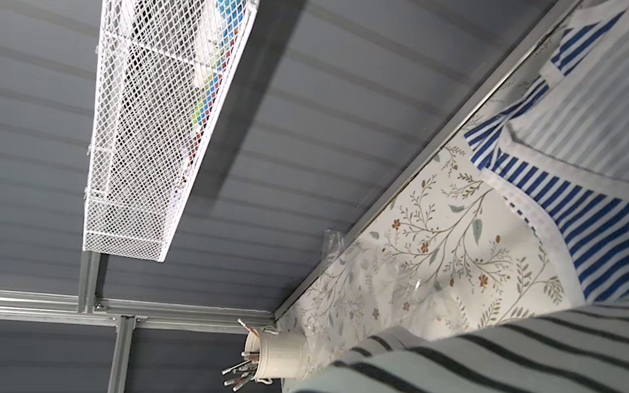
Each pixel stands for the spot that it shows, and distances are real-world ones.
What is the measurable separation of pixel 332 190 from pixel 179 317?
1.709ft

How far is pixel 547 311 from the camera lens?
0.396 m

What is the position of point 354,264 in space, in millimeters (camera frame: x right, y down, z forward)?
(73, 121, 704)

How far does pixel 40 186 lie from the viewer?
55.1 cm

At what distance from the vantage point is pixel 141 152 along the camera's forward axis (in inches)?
16.04

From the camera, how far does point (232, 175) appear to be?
23.72 inches

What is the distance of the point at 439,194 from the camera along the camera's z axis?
550 mm

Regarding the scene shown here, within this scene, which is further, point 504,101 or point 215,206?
point 215,206

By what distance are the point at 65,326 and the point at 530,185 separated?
35.72 inches

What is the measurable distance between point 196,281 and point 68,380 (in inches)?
12.25

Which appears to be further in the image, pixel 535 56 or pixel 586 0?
pixel 535 56

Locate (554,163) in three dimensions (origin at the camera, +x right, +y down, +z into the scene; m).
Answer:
(0.214, -0.027, 0.344)

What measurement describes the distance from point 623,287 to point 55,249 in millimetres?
812

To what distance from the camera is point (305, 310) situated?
0.837 metres

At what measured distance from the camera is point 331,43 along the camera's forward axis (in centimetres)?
46.2

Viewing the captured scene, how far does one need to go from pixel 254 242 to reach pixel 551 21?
574 mm

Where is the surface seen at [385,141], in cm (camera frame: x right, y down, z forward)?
(11.1, -8.1, 60.0)

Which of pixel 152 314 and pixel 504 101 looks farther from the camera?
pixel 152 314

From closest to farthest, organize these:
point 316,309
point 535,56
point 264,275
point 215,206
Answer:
point 535,56 → point 215,206 → point 316,309 → point 264,275

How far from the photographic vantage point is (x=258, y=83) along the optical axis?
488 mm

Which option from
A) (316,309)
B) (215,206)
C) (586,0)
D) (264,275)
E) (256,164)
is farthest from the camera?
(264,275)

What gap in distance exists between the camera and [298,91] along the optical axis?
50.7cm

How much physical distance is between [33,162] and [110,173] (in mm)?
208
